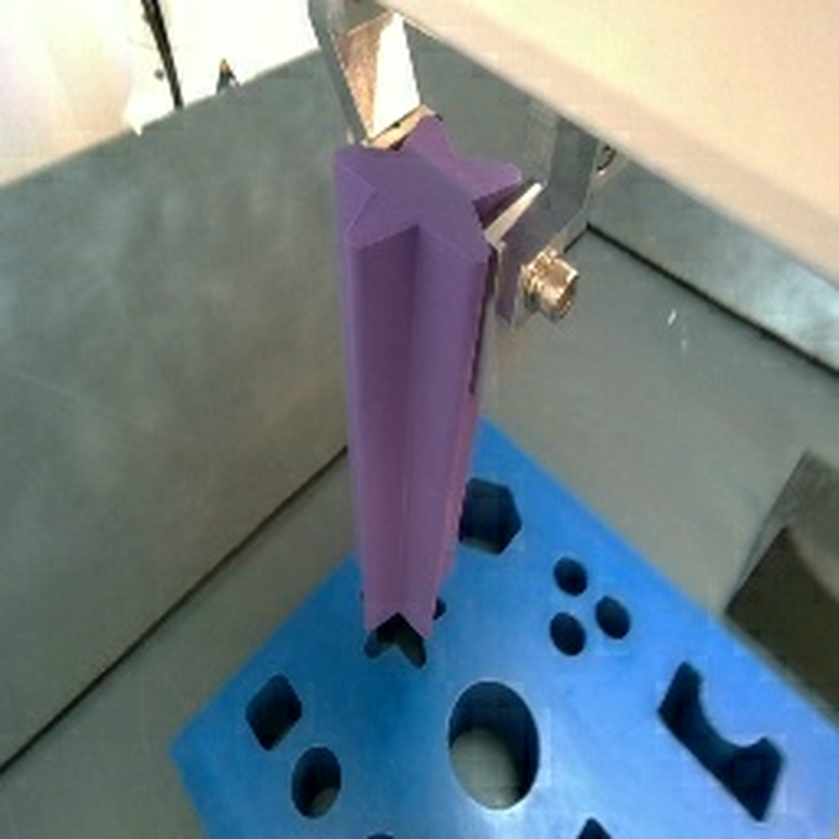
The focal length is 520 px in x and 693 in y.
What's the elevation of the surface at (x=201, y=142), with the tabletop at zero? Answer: 15.0 cm
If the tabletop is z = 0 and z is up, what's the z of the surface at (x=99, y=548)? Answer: 4.5 cm
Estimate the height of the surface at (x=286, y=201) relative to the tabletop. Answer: 11.3 cm
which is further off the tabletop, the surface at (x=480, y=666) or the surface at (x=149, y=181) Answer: The surface at (x=149, y=181)
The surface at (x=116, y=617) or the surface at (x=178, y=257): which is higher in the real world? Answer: The surface at (x=178, y=257)
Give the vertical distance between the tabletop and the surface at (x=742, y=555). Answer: 0.0 cm
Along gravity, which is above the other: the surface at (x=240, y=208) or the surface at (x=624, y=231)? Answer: The surface at (x=240, y=208)
